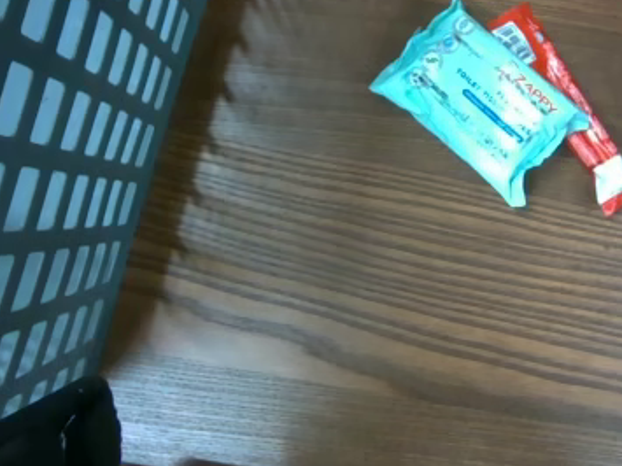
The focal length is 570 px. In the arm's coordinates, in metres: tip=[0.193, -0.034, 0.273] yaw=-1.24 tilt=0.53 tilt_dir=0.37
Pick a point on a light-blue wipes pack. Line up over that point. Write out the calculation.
Light-blue wipes pack: at (456, 81)
Going straight down, the gripper lands at: (399, 286)
Gap right in the image ≈ 0.035 m
Gap up in the image ≈ 0.132 m
Image right, in the arm's axes = (cos(yaw), sin(yaw)) = (cos(-1.24), sin(-1.24)) = (0.325, -0.946)
Image up, in the arm's axes = (-sin(yaw), cos(yaw)) = (0.946, 0.325)
Move = gap right × image right + gap up × image up = 0.035 × (0.325, -0.946) + 0.132 × (0.946, 0.325) = (0.136, 0.010) m
Goal = tip + move = (0.193, -0.034) + (0.136, 0.010) = (0.329, -0.024) m
Length of the move = √(0.136² + 0.010²) = 0.136 m
Lined up before the move (within 0.02 m)? 0.136 ≥ 0.02, so no
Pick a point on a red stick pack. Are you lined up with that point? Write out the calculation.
Red stick pack: at (519, 28)
Going straight down, the gripper lands at: (399, 286)
Gap right in the image ≈ 0.079 m
Gap up in the image ≈ 0.174 m
Image right, in the arm's axes = (cos(yaw), sin(yaw)) = (cos(-1.24), sin(-1.24)) = (0.325, -0.946)
Image up, in the arm's axes = (-sin(yaw), cos(yaw)) = (0.946, 0.325)
Move = gap right × image right + gap up × image up = 0.079 × (0.325, -0.946) + 0.174 × (0.946, 0.325) = (0.190, -0.018) m
Goal = tip + move = (0.193, -0.034) + (0.190, -0.018) = (0.383, -0.052) m
Length of the move = √(0.190² + (-0.018)²) = 0.191 m
Lined up (within 0.02 m)? 0.191 ≥ 0.02, so no
